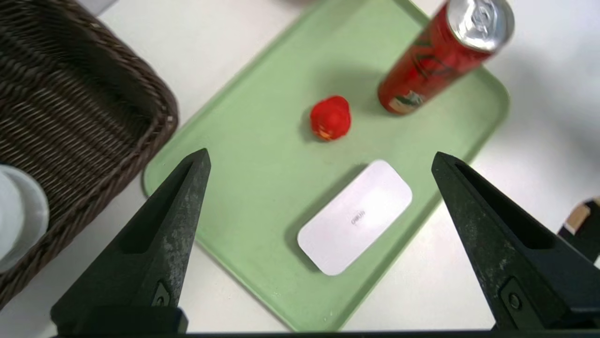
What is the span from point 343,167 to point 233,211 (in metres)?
0.133

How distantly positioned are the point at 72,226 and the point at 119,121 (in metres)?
0.141

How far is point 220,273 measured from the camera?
12.66 inches

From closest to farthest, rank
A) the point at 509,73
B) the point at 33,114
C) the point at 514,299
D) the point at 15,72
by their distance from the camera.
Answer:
the point at 514,299
the point at 15,72
the point at 33,114
the point at 509,73

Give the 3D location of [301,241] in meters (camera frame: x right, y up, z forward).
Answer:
(0.002, -0.071, 0.308)

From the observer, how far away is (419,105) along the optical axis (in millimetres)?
324

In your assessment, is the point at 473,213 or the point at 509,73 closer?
the point at 473,213

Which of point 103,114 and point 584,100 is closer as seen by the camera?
point 103,114

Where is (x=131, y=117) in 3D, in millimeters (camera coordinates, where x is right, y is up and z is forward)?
(-182, 58, 324)

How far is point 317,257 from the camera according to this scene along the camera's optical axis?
306mm

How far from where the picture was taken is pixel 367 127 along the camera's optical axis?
357 mm

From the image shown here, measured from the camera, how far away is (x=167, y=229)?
0.263 ft

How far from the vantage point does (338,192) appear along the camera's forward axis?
343 millimetres

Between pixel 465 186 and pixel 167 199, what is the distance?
9.6cm

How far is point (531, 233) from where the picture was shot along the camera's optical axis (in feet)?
0.267

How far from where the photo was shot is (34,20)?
0.270 m

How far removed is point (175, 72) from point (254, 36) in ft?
0.337
